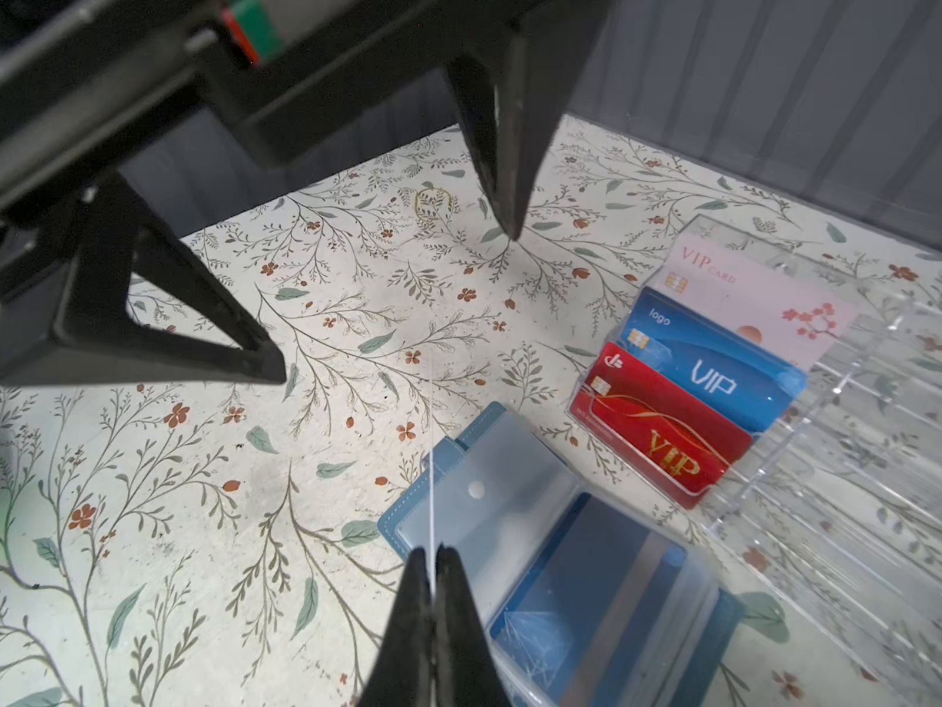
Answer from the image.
**Question:** Between the blue VIP card at pixel (725, 369) and the red VIP card at pixel (630, 403), how far is it?
a. 0.051 metres
b. 0.025 metres
**Answer:** a

**Question:** In the real world, how wide is the red VIP card at pixel (630, 403)?
a. 0.027 metres
b. 0.015 metres
c. 0.049 metres
**Answer:** c

**Question:** Along the viewing direction, how far away is the blue VIP card at pixel (725, 369)?
a. 0.213 metres
b. 0.066 metres
c. 0.119 metres
**Answer:** a

**Question:** How much jaw opening does the blue VIP card at pixel (725, 369) require?
a. 0.038 metres
b. 0.068 metres
**Answer:** a

